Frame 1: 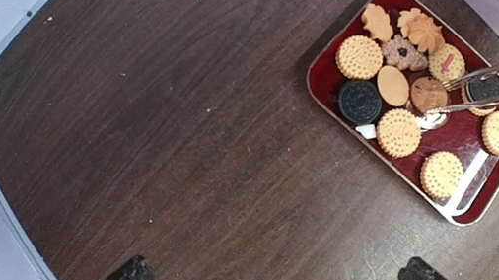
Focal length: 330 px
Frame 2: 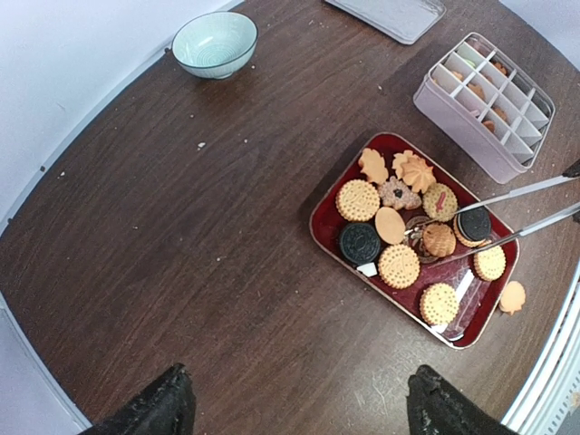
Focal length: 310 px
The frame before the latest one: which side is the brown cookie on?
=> right
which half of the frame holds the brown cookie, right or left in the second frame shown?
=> right
